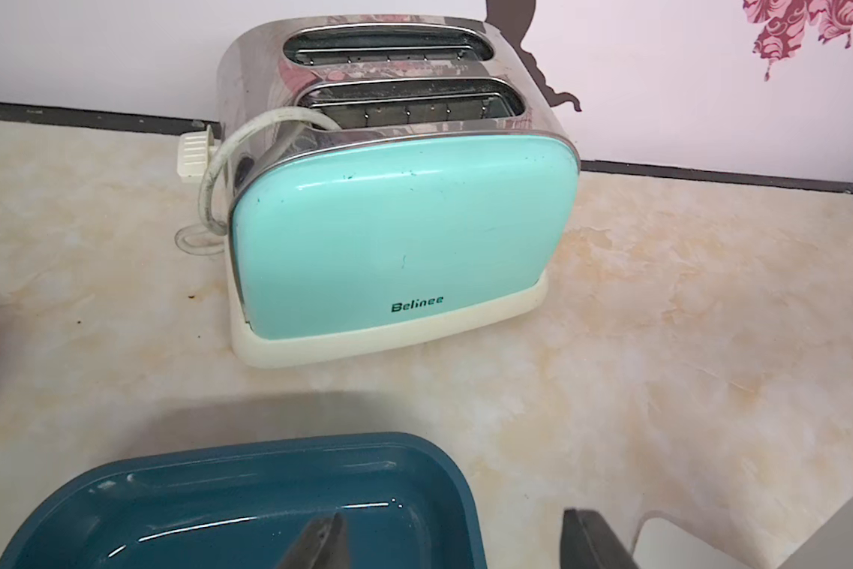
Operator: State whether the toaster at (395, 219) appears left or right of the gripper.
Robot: Left, that's it.
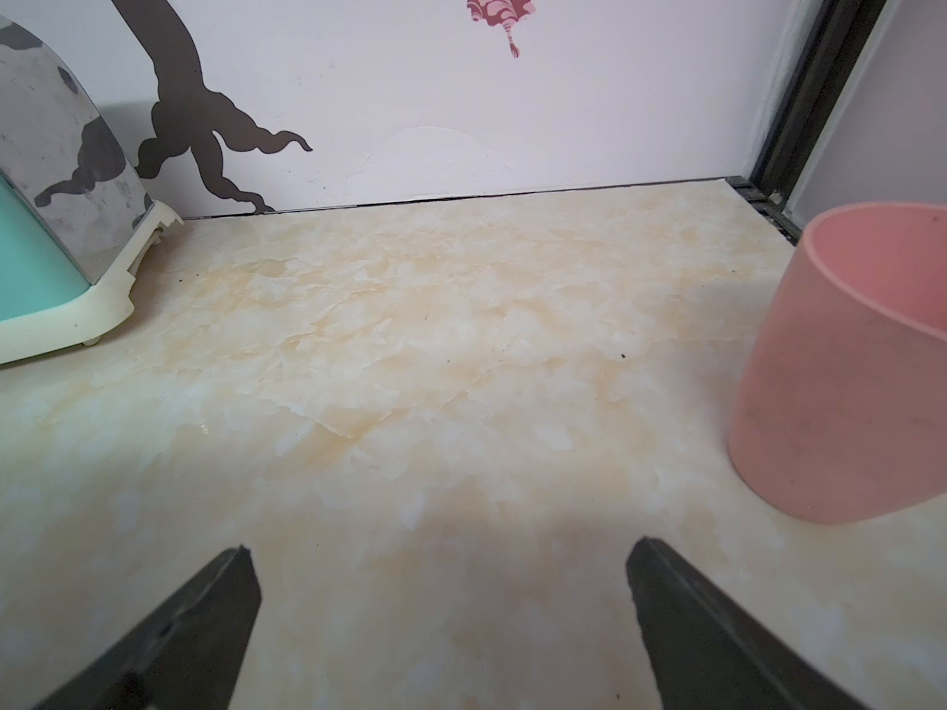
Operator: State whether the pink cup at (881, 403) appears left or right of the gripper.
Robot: Right, that's it.
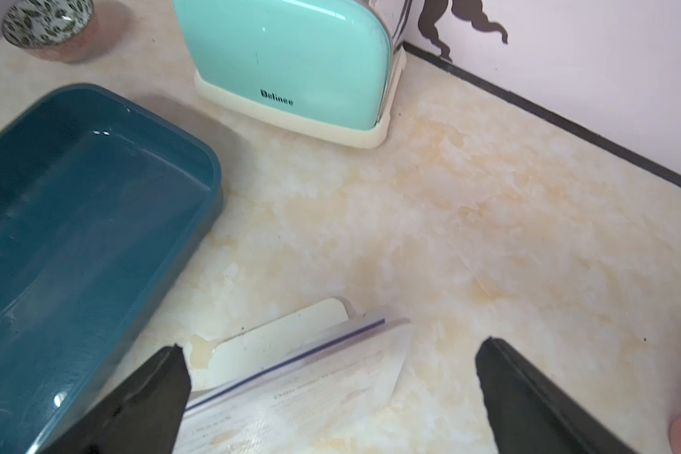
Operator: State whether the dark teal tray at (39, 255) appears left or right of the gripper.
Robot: Left, that's it.
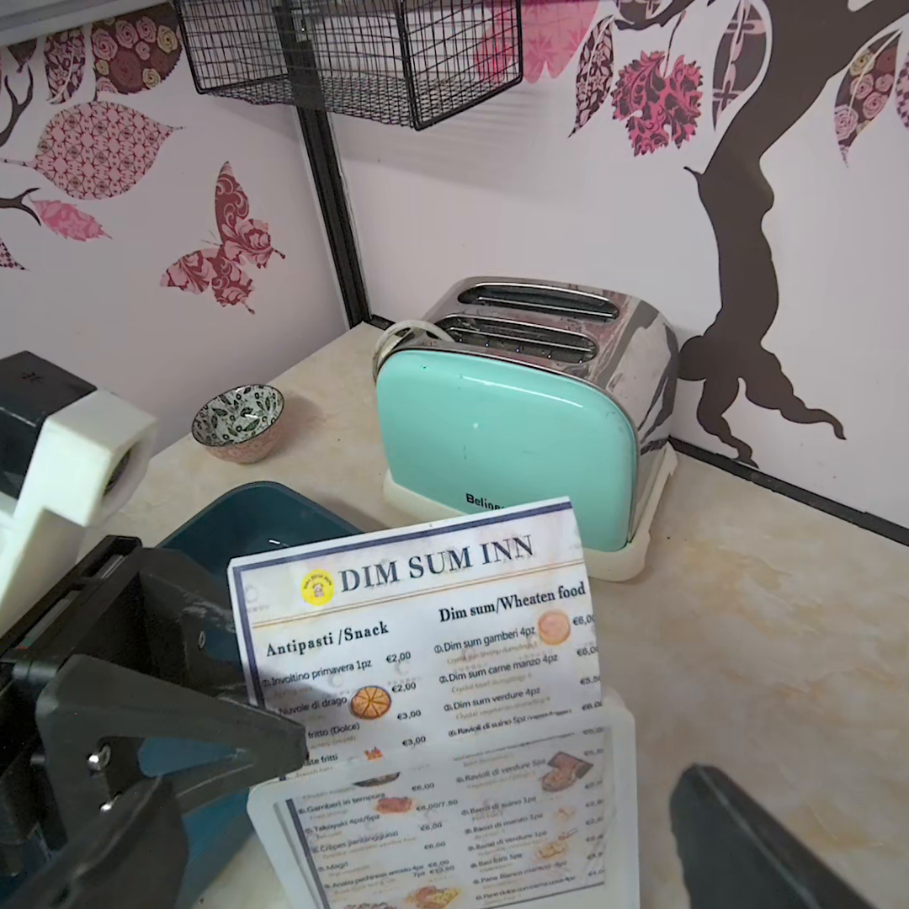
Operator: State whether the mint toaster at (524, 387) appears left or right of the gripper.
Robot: Right, that's it.
